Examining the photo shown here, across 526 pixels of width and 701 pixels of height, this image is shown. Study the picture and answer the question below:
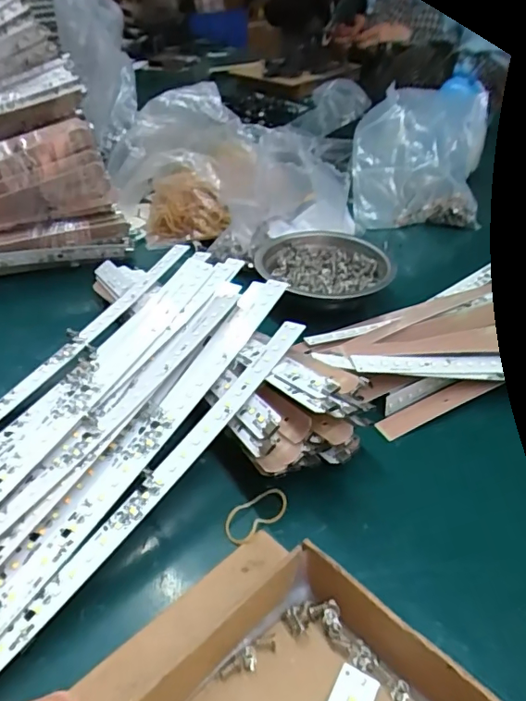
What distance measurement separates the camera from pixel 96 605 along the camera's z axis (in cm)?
26.2

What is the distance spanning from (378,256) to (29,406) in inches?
13.19

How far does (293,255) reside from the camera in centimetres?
51.7

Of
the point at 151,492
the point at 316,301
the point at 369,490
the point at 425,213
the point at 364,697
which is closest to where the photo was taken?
the point at 364,697

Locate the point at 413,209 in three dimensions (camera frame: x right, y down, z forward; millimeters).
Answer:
(182, -171, 630)

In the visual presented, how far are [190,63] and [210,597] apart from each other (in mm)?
1470

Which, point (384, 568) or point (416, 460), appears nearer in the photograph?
point (384, 568)

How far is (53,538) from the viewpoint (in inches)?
10.50

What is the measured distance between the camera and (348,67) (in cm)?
127.4

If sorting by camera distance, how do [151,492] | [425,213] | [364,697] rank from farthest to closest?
[425,213], [151,492], [364,697]

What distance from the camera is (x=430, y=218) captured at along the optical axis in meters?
0.630

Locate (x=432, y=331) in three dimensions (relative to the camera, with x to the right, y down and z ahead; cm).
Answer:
(13.3, -1.5, 40.9)

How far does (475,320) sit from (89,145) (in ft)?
1.197

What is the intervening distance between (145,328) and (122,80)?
0.537 metres

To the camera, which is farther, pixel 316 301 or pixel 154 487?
pixel 316 301

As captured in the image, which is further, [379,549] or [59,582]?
[379,549]

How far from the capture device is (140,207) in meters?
0.675

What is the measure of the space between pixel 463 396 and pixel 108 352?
25.8 centimetres

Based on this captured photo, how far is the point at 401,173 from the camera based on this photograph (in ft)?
2.059

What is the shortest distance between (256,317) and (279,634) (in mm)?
195

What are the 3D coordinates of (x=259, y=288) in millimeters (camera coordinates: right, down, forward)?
(-2, -46, 384)

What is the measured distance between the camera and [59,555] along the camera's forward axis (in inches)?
10.25

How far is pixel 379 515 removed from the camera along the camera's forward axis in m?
0.308
